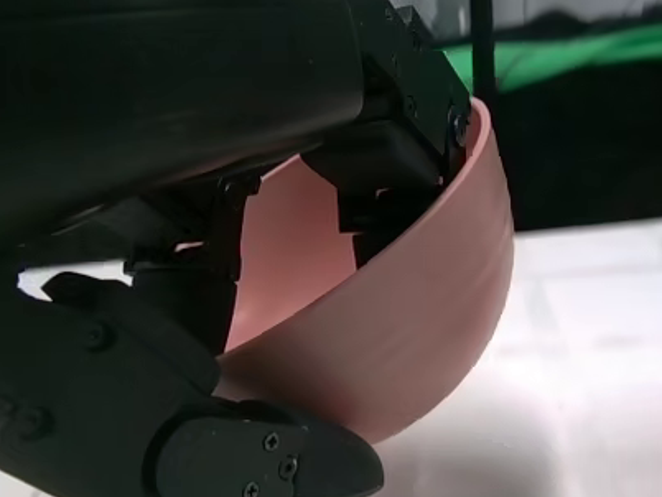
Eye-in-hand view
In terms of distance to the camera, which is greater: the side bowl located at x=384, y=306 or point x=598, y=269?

Of the side bowl located at x=384, y=306 and point x=598, y=269, the one with the larger depth is point x=598, y=269.

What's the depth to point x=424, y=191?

Point x=424, y=191 lies at roughly 13.3 cm from the camera.

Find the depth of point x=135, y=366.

The estimated depth of point x=135, y=366 from the camera is 9.1 cm.

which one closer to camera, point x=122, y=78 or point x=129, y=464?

Of the two, point x=122, y=78 and point x=129, y=464, the one nearest the camera is point x=122, y=78.

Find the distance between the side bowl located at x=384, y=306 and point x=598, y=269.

Measured point to point, the side bowl located at x=384, y=306 and point x=598, y=269 are 31.0 cm apart.

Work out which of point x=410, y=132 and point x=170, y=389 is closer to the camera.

Comparing how far point x=410, y=132 and point x=170, y=389 are from the camera, the nearer is point x=170, y=389.

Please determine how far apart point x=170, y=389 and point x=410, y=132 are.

Between point x=170, y=389 and point x=410, y=132, the distance is 6.2 cm.

